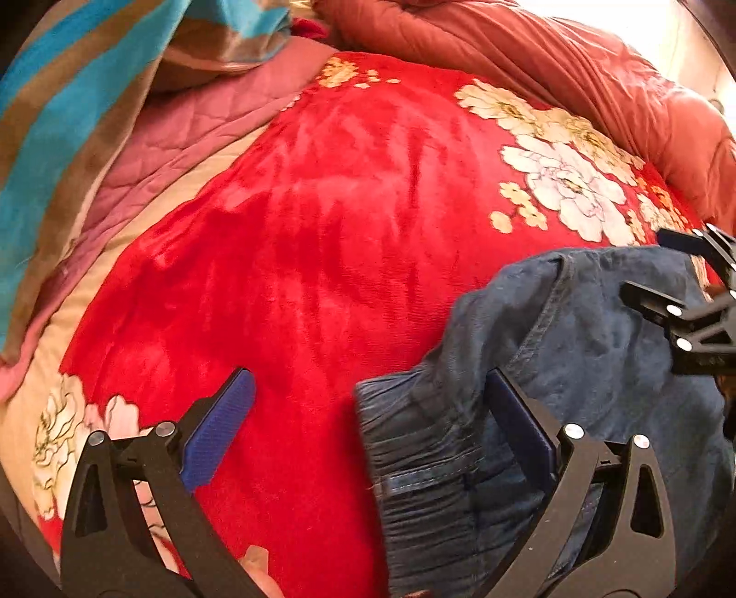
1. camera to point (x=216, y=322) distance pls
It's roughly 127 millimetres from the lens.
2. distance from camera to point (x=302, y=393)?
The camera is 113 millimetres from point (x=302, y=393).
3. Is the camera more than 100 millimetres away from point (x=412, y=168)?
yes
4. What's the spatial distance between point (x=302, y=393) and point (x=412, y=168)?
169 millimetres
5. Estimate the distance that separates point (x=320, y=519) and point (x=446, y=520).
Somewhere around 48 millimetres.
6. What is the direct line distance between point (x=186, y=321) and point (x=216, y=322)?
That's roughly 19 millimetres.
7. Could you estimate how far point (x=310, y=281) is from the camera?
141 millimetres.
8. Tell me the distance from the viewpoint to point (x=320, y=519).
84 millimetres from the camera.
